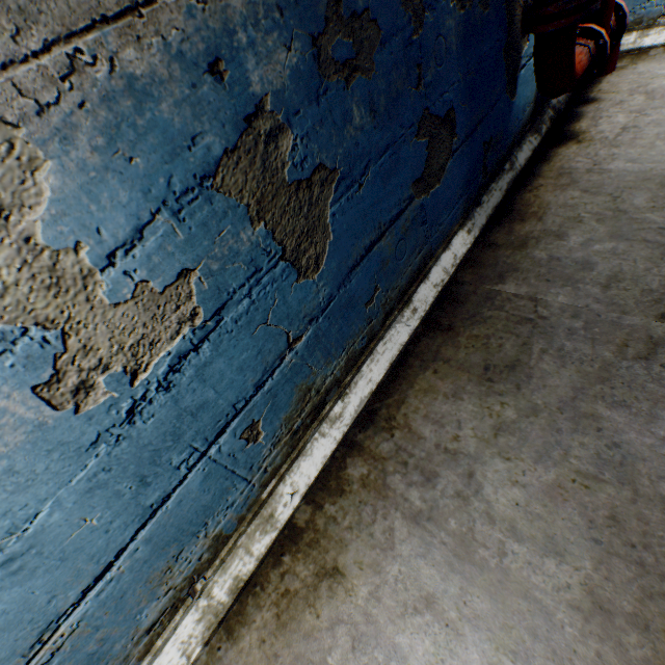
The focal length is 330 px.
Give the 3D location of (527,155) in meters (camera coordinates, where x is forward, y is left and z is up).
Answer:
(2.57, -1.51, 1.37)

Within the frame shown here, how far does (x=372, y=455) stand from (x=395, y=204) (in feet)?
3.91

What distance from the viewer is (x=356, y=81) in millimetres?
1174

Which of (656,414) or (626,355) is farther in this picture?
(626,355)

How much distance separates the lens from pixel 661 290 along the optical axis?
160 centimetres

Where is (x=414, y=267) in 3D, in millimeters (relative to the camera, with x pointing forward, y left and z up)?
(1891, -464, 369)

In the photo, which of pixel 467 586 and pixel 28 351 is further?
pixel 467 586

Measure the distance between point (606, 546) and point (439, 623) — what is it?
0.62 m

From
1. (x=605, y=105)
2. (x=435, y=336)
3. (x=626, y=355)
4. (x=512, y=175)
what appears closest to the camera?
(x=626, y=355)

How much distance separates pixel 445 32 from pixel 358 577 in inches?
91.4

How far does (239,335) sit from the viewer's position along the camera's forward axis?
1109mm

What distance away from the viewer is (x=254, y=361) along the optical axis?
3.91 feet

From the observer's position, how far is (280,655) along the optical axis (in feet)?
4.01

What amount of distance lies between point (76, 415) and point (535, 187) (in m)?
2.89

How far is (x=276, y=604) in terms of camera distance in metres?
1.33

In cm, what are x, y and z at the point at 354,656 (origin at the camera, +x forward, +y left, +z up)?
(115, -8, -112)

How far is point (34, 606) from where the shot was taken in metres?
0.87

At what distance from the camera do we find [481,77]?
1.84 metres

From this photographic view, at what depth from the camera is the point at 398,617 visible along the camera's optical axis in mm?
1177

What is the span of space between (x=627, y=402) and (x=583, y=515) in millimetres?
509

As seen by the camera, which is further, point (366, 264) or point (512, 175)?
point (512, 175)

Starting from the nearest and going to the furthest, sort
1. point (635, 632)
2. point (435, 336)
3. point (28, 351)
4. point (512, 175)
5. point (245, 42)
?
point (28, 351) → point (245, 42) → point (635, 632) → point (435, 336) → point (512, 175)

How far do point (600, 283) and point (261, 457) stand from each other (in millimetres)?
1894
